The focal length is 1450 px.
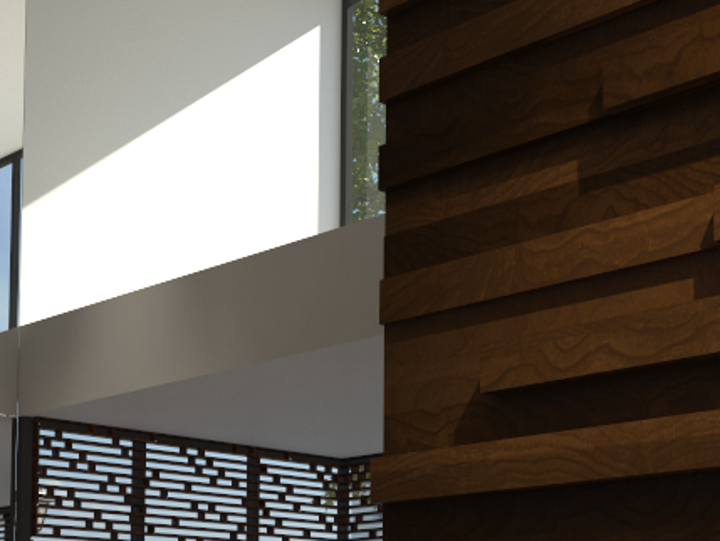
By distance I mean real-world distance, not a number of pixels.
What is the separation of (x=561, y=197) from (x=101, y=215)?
7.55 metres

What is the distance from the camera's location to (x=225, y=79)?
31.4 ft

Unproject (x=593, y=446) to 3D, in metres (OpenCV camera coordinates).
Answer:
(0.20, 0.15, 1.26)

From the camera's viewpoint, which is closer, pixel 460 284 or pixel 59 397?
pixel 460 284

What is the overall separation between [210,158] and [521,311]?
26.5ft

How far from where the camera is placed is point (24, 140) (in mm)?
8505

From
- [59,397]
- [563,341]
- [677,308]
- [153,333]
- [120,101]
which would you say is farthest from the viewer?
[120,101]

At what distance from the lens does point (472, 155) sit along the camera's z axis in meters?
1.46

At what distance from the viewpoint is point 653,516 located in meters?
1.22

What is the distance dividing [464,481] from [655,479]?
0.21m

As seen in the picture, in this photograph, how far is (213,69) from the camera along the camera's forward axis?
952 cm

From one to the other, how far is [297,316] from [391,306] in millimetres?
4911

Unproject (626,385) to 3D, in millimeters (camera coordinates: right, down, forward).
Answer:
(235, 99, 1273)

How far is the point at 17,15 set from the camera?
8.65m

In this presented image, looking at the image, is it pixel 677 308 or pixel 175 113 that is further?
pixel 175 113

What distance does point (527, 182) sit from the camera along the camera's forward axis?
141cm

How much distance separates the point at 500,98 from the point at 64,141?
7.45m

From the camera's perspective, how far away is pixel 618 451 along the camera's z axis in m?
1.24

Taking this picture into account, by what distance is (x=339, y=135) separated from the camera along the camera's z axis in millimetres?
10142

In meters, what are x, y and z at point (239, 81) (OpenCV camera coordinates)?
(-0.74, -1.14, 9.64)

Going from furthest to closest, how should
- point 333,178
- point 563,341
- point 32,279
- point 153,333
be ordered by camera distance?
point 333,178, point 32,279, point 153,333, point 563,341

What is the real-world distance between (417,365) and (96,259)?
734cm
